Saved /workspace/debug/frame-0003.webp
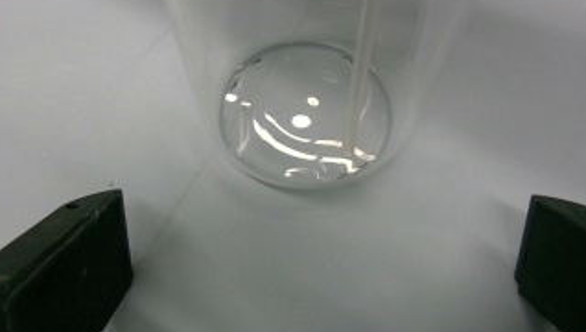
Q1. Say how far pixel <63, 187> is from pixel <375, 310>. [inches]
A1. 3.3 inches

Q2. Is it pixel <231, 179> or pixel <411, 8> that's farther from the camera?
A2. Pixel <411, 8>

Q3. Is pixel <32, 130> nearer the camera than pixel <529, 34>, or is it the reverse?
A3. Pixel <32, 130>

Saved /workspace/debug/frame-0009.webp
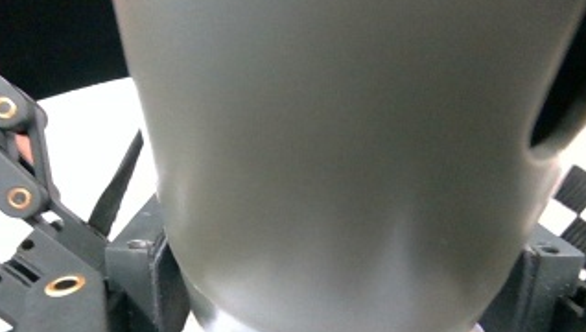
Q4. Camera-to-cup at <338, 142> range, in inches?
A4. 1.6 inches

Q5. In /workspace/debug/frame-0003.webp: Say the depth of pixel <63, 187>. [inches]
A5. 4.1 inches

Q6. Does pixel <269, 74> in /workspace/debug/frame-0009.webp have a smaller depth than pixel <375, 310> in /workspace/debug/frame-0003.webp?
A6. Yes

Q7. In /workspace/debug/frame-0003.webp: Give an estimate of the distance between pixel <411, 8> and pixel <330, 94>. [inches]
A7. 1.9 inches

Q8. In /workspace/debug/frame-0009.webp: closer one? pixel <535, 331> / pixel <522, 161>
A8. Pixel <522, 161>

